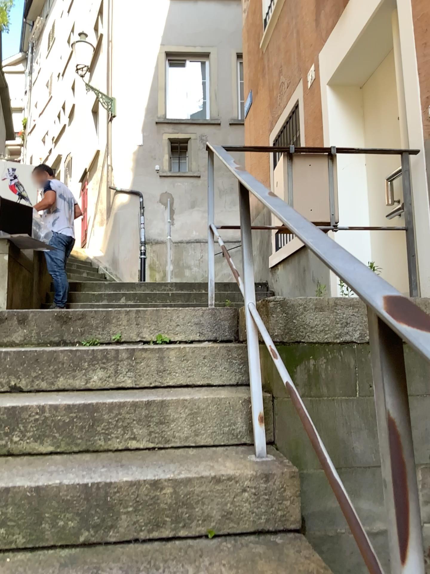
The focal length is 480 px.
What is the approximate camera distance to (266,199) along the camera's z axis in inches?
51.7

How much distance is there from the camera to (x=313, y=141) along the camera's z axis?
428 centimetres

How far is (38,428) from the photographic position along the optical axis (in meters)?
1.59

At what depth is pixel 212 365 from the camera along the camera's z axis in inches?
77.9

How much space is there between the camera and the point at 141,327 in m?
2.26

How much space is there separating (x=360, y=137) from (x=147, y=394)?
3275 millimetres

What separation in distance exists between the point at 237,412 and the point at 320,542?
21.2 inches

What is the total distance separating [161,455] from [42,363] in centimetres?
69

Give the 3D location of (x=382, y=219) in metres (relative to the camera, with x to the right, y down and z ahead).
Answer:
(1.29, -0.50, 3.68)

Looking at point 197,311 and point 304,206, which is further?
point 304,206

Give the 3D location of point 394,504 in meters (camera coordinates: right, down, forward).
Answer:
(0.24, 0.29, 0.64)

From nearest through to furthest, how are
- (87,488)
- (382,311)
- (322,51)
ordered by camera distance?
(382,311), (87,488), (322,51)

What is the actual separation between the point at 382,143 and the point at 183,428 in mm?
2957

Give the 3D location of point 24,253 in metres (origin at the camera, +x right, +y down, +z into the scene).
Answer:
(-1.65, -0.28, 4.12)

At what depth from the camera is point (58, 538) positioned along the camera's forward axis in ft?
4.13

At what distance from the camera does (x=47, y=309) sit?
7.61 ft

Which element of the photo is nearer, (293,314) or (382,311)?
(382,311)

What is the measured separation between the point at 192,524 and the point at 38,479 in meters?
0.44

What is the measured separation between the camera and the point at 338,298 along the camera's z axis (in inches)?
69.9

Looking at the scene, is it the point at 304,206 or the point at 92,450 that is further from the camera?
the point at 304,206

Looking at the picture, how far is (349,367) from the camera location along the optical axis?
171 centimetres

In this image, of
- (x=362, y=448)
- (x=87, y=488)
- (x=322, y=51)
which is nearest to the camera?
(x=87, y=488)

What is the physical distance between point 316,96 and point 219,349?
3046mm
